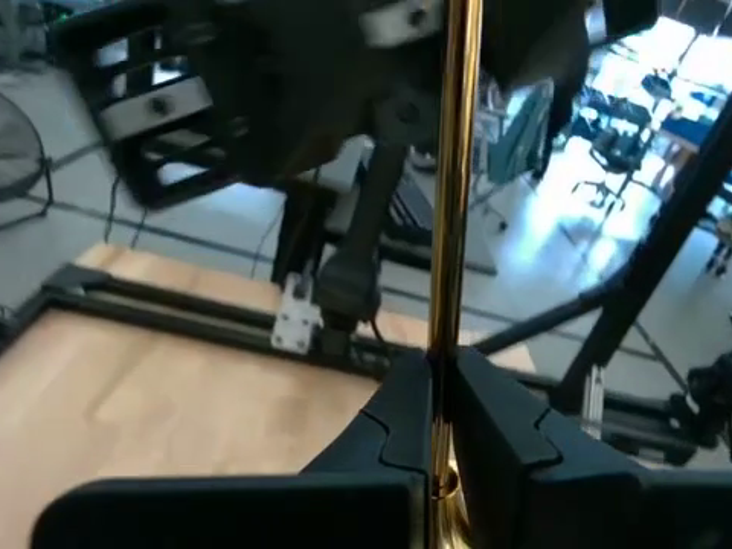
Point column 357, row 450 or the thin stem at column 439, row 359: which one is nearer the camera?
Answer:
point column 357, row 450
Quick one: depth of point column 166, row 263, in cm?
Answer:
about 79.1 cm
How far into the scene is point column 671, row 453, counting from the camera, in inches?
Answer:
about 29.3 in
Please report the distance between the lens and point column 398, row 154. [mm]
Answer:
about 583 mm
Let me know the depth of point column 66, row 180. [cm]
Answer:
about 271.7 cm
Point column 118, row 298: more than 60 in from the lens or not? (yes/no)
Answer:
no
